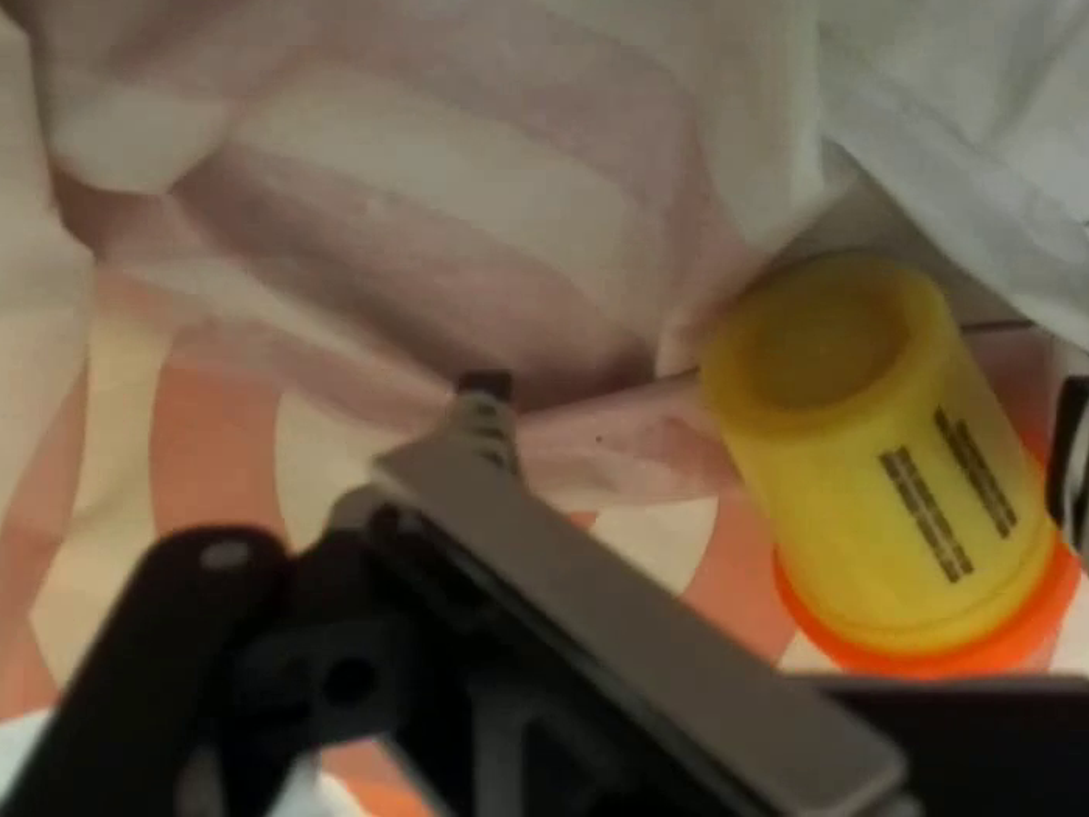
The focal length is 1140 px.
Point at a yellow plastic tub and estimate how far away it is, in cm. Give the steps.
Location: (875, 461)
Endpoints: (765, 523), (1007, 419)
Apparent span = sqrt((1007 - 765)^2 + (523 - 419)^2) = 263 px
True span: about 3.9 cm
Depth = focal length * true span / apparent span = 1140 * 3.9 / 263 = 16.9 cm
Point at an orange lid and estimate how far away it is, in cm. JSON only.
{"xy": [1027, 612], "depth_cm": 17.3}
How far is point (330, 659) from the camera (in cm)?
10.8
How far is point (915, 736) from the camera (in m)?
0.09
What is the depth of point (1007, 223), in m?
0.17
